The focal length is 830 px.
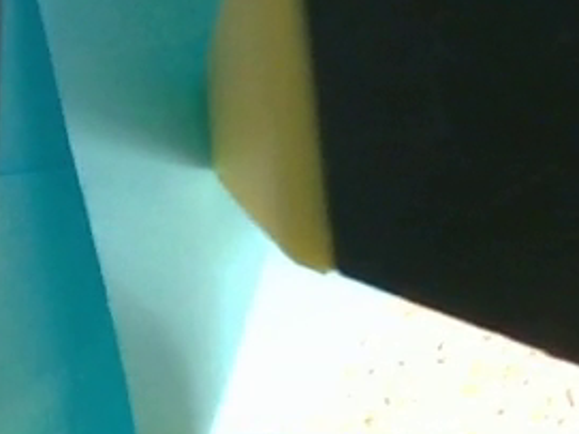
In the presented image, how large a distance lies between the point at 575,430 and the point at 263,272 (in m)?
0.119

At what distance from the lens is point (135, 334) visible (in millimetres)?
113

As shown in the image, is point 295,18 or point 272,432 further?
point 272,432

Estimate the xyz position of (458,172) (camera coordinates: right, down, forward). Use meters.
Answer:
(0.013, -0.004, 0.065)

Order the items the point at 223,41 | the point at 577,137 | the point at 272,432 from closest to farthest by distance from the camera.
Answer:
the point at 577,137, the point at 223,41, the point at 272,432

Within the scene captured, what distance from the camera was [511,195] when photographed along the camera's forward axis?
62 mm

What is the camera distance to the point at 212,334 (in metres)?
0.122

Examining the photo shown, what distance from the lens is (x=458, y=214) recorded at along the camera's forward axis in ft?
0.216

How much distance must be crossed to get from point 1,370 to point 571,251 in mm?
70

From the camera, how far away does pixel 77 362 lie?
10.7cm

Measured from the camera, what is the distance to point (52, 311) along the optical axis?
104mm

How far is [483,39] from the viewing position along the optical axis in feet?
0.204

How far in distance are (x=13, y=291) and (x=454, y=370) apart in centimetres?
9.6

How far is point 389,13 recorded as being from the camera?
0.221 ft

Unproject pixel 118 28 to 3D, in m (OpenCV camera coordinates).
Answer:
(-0.021, -0.024, 0.104)

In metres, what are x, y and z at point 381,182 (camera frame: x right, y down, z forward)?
(0.008, -0.003, 0.070)

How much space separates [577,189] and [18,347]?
7.0cm

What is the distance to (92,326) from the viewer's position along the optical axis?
0.108 metres

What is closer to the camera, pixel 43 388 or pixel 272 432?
pixel 43 388

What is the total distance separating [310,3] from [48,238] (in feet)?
0.156

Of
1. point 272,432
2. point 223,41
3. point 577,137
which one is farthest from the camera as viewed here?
point 272,432

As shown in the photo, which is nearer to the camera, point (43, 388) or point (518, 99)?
point (518, 99)
